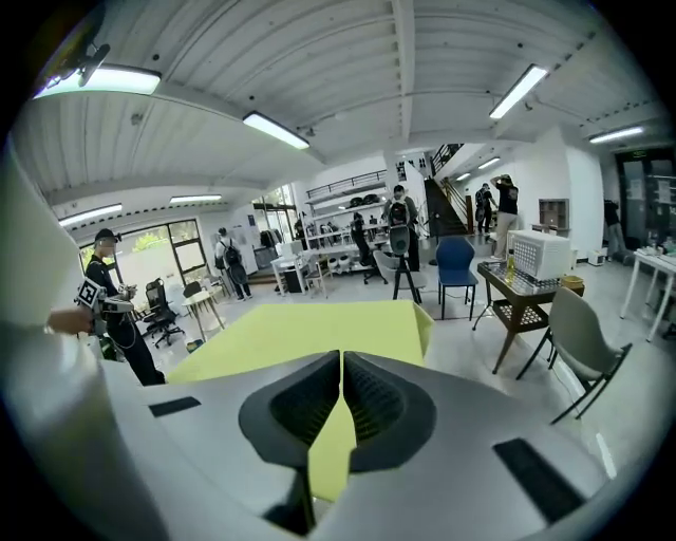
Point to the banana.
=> banana not visible
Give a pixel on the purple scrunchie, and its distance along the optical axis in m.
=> can't see any purple scrunchie
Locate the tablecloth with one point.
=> 306,332
